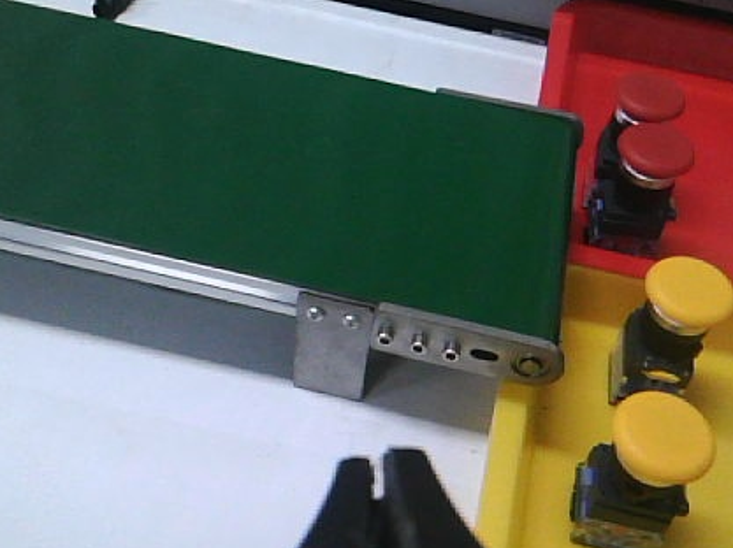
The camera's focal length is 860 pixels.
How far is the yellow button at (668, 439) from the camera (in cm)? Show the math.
True size ≈ 3.6 cm
Edge pixels: (614, 439), (714, 439)
Size in the image = 714 − 614 = 100 px
Distance from the camera = focal length × true size ÷ size in the image = 860 × 3.6 ÷ 100 = 31.0 cm
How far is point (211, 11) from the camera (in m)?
0.605
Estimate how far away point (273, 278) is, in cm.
36.1
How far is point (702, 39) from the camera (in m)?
0.583
